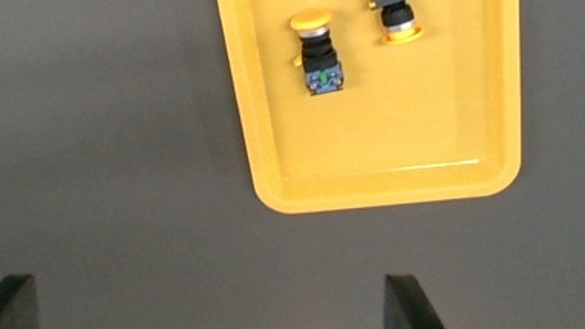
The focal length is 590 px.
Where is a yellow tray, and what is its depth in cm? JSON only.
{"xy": [420, 124], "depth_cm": 60.0}
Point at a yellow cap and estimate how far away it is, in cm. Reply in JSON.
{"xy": [307, 20], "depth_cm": 54.7}
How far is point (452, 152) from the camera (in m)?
0.607
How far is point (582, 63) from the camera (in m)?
0.560
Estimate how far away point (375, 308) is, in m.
0.692
